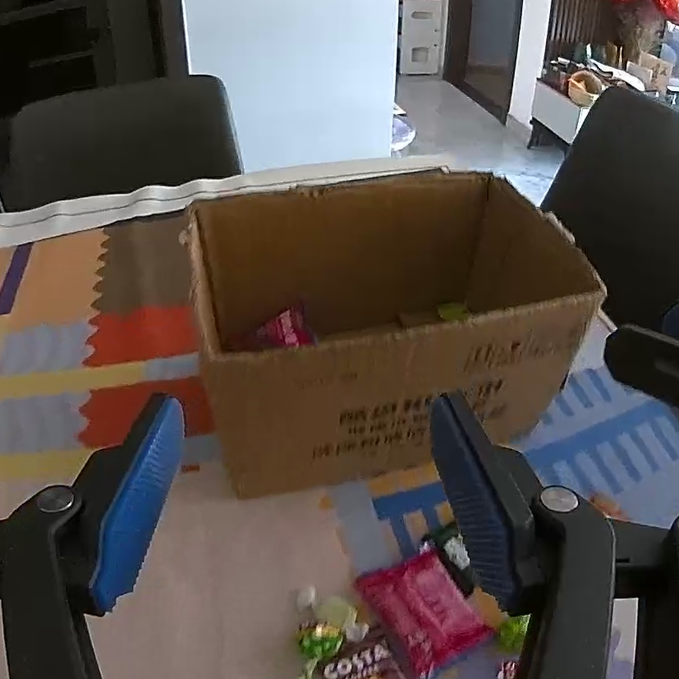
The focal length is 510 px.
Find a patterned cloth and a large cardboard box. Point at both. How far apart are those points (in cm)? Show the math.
Patterned cloth: pixel (4, 365), depth ≈ 40.8 cm
Large cardboard box: pixel (378, 254), depth ≈ 38.1 cm
Gap across the image ≈ 35.2 cm
Depth gap = 40.8 - 38.1 = 2.7 cm
Distance = √(gap across the image² + depth gap²) = √(35.2² + 2.7²) = 35.3 cm
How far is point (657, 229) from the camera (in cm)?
64.1
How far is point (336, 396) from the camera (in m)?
0.252
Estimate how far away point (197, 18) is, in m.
1.177
